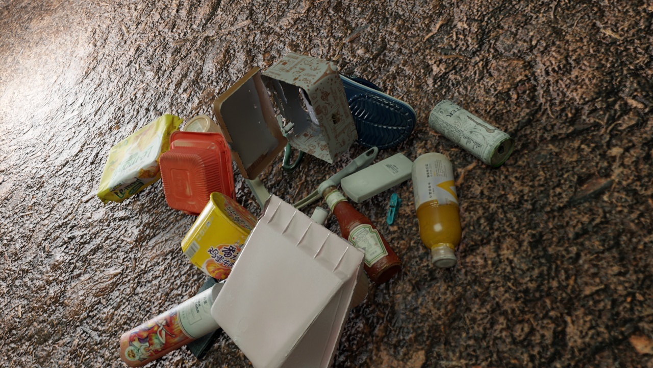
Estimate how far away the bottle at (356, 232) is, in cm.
78.7
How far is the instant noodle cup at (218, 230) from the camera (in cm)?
86.6
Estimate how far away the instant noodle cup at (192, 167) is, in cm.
94.8
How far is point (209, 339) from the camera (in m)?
0.843
